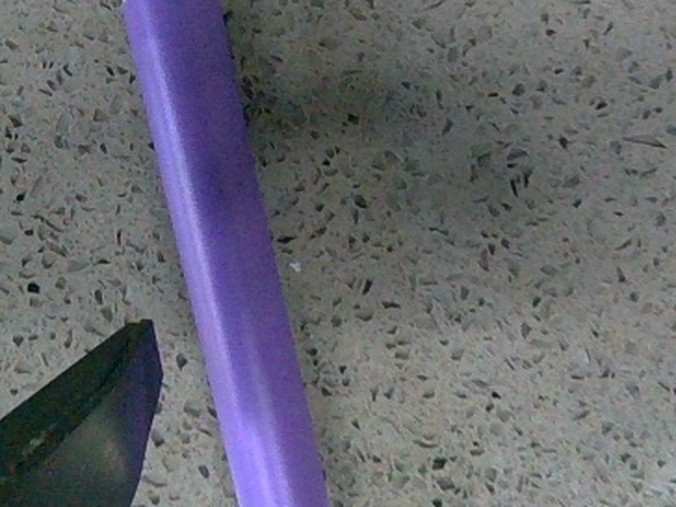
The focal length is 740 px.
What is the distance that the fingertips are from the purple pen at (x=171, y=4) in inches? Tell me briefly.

Around 2.7 inches, I'd say.

